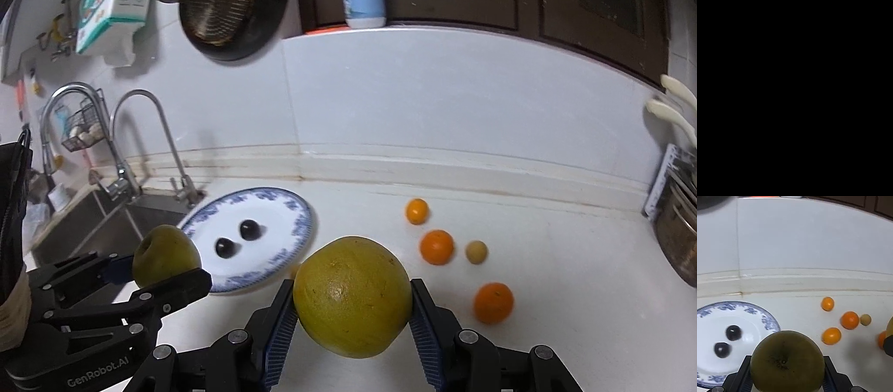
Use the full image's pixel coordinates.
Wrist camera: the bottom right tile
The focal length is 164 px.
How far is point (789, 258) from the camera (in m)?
0.402
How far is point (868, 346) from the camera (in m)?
0.306
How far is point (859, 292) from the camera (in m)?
0.481
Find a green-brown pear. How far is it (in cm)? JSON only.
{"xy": [787, 367], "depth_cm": 8.6}
